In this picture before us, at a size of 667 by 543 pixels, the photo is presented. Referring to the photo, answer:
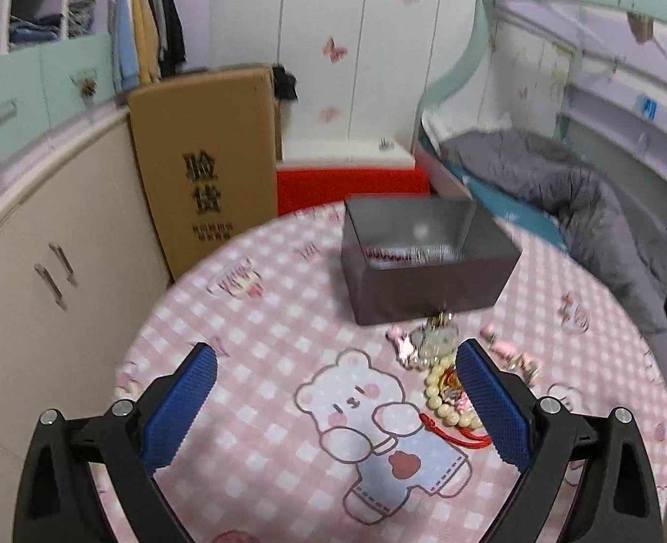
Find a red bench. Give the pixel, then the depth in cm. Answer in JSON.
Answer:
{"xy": [349, 185], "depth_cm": 134.9}

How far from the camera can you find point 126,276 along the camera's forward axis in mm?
773

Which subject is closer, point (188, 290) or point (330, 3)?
point (188, 290)

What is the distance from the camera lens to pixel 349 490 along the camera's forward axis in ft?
0.495

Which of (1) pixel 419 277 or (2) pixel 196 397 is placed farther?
(1) pixel 419 277

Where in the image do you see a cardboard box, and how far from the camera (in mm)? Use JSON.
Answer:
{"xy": [207, 163], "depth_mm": 824}

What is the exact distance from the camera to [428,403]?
0.199 meters

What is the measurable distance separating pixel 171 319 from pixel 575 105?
2422mm

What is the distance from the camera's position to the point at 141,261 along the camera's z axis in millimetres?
877

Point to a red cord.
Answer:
(452, 435)

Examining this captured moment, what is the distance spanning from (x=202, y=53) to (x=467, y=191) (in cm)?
135.3

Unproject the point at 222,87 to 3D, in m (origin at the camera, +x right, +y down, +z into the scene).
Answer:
(-0.304, -0.494, 0.672)

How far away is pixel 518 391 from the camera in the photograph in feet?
0.242

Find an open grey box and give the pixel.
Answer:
[425, 261]

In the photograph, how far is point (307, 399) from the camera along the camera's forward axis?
19.9 cm

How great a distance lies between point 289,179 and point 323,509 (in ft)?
4.169

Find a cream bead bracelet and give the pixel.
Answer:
[438,393]

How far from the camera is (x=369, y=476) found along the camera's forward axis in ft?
0.520

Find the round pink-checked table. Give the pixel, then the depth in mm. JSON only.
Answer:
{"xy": [261, 447], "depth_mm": 169}

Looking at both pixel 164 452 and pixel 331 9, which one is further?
pixel 331 9

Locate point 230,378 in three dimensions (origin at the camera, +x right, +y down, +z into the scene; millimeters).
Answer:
(-75, 79, 205)

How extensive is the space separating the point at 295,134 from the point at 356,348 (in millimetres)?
1494

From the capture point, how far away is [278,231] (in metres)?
0.339
